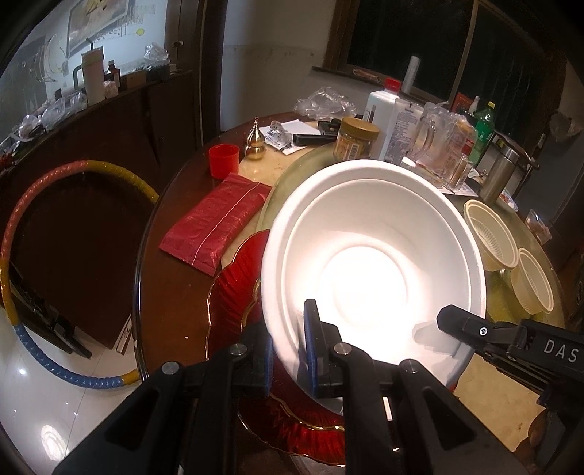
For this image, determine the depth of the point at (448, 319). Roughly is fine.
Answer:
Estimated at 11 centimeters.
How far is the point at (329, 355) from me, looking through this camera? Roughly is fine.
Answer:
8 centimeters or so.
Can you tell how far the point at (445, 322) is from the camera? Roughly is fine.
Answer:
Estimated at 11 centimeters.
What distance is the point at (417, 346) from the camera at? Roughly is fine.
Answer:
About 13 centimeters from the camera.
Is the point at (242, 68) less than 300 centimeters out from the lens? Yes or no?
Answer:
yes
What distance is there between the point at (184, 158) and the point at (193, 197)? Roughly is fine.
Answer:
Roughly 116 centimeters.
